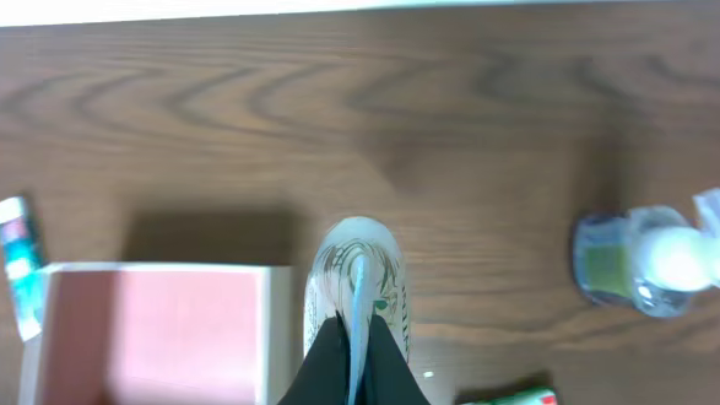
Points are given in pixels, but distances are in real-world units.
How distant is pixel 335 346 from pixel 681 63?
48.6cm

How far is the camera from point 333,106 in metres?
0.42

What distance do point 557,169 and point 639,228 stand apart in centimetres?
12.1

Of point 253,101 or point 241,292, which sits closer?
point 241,292

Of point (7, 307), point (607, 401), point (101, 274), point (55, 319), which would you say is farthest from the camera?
point (7, 307)

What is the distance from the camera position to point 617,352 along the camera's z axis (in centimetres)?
36.4

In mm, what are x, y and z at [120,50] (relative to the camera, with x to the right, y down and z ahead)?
(-274, -173, 447)

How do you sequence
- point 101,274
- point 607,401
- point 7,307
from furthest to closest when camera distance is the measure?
point 7,307, point 101,274, point 607,401

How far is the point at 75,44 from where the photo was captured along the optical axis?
452 mm

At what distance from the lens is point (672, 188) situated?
1.250ft

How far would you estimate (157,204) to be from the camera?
417 mm

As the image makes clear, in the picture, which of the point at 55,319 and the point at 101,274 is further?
the point at 101,274

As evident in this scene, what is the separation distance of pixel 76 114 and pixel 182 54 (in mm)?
138

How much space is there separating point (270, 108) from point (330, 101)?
65 millimetres

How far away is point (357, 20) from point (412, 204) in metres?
0.21

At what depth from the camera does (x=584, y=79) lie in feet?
1.32

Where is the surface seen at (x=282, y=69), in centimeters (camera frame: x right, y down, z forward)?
(-8.4, -14.4, 42.9)

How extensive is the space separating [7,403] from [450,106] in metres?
0.55

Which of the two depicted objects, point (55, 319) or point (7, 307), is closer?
point (55, 319)

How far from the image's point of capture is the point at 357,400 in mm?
68

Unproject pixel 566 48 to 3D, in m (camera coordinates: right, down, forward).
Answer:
(0.211, -0.158, 0.409)

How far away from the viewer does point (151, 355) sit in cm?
39.5

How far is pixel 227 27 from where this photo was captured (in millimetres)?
441
